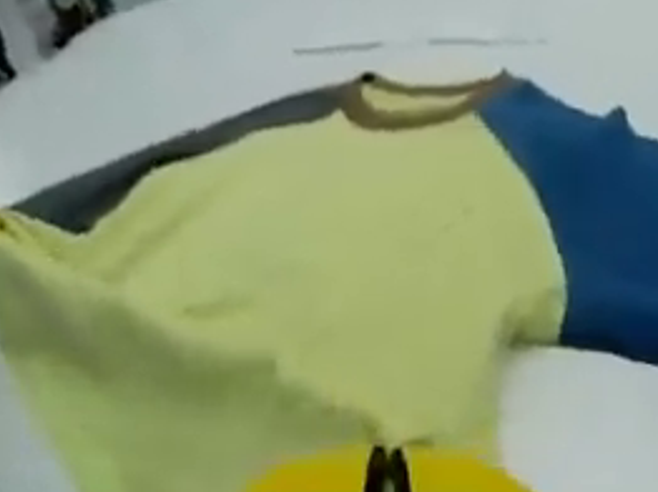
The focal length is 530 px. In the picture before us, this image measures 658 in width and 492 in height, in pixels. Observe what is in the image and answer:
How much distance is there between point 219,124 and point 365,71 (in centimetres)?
14.3

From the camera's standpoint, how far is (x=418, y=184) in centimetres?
29.9

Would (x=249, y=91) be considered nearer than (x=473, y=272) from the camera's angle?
No

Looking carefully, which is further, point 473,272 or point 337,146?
point 337,146

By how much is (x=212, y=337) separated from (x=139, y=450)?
60mm

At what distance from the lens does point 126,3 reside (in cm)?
198.4

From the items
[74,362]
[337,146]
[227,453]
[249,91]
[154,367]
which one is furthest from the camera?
[249,91]

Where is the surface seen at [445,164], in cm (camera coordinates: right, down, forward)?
(6.8, -4.8, 30.5)

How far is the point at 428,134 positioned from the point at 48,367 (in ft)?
0.894

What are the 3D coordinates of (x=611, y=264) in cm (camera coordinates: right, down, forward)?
(11.9, 0.9, 20.3)

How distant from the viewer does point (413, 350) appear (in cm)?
20.1

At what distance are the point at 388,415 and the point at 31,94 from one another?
4.336ft

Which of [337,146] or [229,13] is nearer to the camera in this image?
[337,146]

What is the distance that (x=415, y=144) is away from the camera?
333 millimetres

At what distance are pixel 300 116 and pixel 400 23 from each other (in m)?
0.199

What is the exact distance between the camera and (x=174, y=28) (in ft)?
3.248

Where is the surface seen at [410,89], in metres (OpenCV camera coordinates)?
(0.062, -0.121, 0.395)

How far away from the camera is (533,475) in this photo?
0.159 m

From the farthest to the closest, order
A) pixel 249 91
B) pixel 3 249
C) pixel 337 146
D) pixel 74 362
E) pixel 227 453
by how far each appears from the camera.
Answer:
pixel 249 91 > pixel 337 146 > pixel 3 249 > pixel 74 362 > pixel 227 453

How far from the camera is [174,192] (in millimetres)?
378

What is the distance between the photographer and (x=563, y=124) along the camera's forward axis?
0.289m

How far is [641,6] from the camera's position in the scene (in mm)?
388

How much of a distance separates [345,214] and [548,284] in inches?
5.14
